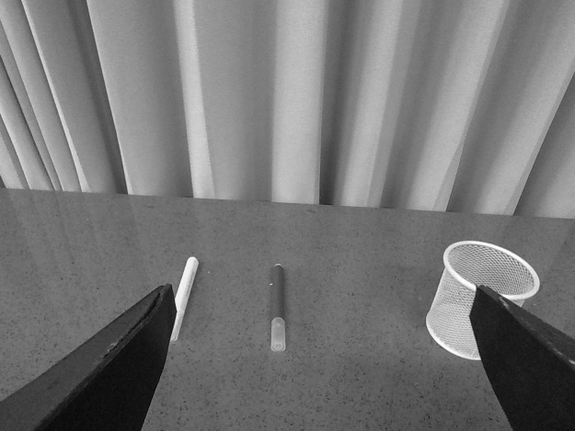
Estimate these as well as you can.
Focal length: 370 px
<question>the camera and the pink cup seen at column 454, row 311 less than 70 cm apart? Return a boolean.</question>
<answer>True</answer>
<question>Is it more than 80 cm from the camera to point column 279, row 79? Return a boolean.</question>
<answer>False</answer>
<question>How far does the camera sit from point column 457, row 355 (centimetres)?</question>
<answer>About 39.0 cm</answer>
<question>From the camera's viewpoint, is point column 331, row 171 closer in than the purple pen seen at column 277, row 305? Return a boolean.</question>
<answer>False</answer>
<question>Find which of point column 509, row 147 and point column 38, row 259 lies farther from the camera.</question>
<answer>Point column 509, row 147</answer>
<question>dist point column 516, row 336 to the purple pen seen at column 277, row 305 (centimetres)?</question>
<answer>About 36.6 cm</answer>
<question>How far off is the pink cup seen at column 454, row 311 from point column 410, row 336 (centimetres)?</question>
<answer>About 6.1 cm</answer>
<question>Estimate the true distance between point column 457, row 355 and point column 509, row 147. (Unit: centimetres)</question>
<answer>About 39.4 cm</answer>
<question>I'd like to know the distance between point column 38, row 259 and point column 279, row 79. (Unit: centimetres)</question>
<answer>About 43.7 cm</answer>
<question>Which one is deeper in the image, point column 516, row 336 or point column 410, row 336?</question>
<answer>Point column 410, row 336</answer>
